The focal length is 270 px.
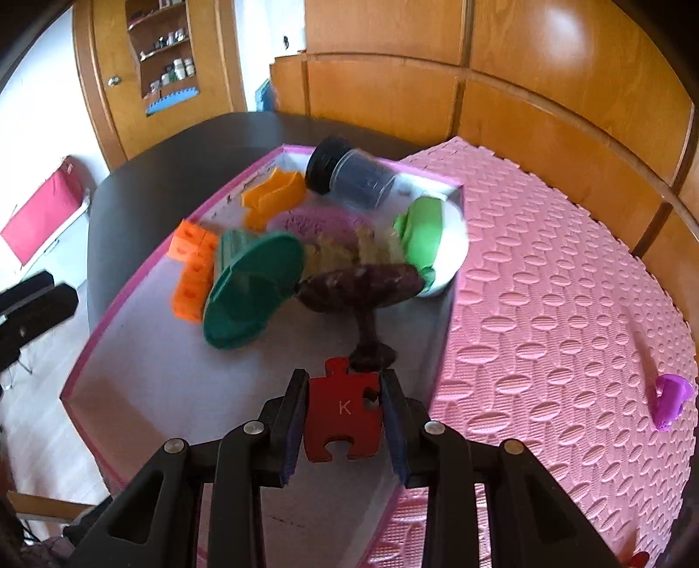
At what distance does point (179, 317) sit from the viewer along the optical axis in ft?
0.478

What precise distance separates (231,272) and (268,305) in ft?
0.096

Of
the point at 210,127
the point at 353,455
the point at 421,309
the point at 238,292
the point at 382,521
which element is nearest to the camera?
the point at 382,521

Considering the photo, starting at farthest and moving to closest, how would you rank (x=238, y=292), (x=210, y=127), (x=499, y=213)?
(x=210, y=127) > (x=499, y=213) > (x=238, y=292)

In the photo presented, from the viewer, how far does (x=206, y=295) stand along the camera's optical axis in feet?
0.474

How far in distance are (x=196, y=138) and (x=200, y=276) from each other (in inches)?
24.19

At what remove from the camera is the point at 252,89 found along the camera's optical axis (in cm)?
136.0

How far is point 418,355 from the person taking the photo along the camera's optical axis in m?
0.143

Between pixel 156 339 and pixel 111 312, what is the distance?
3.8cm

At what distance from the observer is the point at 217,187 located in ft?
1.071

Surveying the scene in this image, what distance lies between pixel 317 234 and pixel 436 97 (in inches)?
15.60

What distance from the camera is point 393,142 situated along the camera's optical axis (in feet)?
1.414

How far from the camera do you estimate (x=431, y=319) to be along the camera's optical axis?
6.20 inches

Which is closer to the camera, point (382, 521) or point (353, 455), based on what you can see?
point (382, 521)

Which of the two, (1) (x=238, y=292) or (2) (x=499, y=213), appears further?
(2) (x=499, y=213)

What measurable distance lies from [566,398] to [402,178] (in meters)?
0.224

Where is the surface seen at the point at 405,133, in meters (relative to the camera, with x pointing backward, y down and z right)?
(-0.458, -0.295, 0.109)

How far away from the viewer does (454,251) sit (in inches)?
5.21

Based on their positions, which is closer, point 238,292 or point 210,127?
point 238,292

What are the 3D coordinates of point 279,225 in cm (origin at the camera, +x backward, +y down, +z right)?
(-16.9, -3.9, -4.5)

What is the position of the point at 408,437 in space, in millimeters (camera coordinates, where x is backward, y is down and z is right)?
(-70, 46, 18)

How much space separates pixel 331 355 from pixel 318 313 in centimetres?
2.8

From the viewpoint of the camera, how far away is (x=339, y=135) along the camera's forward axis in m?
0.447
